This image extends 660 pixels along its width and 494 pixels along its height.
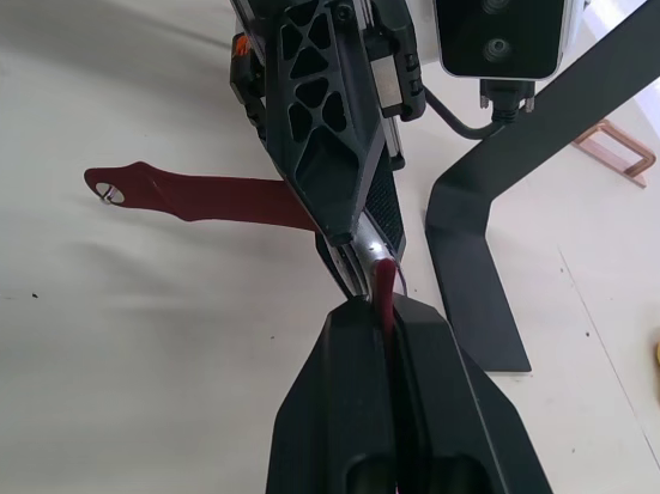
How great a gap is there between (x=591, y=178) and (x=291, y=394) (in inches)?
20.16

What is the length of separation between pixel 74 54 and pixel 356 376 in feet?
0.769

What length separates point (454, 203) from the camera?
1.015ft

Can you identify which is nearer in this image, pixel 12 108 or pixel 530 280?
pixel 12 108

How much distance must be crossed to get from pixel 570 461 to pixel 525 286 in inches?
4.55

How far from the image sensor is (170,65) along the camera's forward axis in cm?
25.7

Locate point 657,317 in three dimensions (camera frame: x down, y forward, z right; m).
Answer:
(0.062, 0.407, 0.286)

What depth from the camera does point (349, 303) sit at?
89mm

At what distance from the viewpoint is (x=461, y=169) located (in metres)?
0.290

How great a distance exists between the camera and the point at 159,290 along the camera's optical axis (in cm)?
18.8

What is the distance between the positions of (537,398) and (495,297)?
6.5 centimetres

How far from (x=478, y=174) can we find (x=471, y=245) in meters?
0.049

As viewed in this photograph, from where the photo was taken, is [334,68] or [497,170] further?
[497,170]

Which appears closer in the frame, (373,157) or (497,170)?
(373,157)

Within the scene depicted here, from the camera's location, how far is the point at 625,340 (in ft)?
1.184

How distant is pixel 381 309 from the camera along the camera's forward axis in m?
0.081

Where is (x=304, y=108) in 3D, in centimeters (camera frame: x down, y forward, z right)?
(-3.3, 11.4, -0.6)

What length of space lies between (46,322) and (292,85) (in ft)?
0.395

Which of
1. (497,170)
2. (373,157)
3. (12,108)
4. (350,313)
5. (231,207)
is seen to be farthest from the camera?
(497,170)

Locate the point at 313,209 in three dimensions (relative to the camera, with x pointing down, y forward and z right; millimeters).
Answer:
(-8, 105, -4)

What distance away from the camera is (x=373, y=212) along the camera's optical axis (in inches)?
4.88

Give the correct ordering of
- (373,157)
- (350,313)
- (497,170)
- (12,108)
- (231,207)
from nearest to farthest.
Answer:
(350,313), (373,157), (231,207), (12,108), (497,170)

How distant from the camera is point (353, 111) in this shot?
4.40 inches
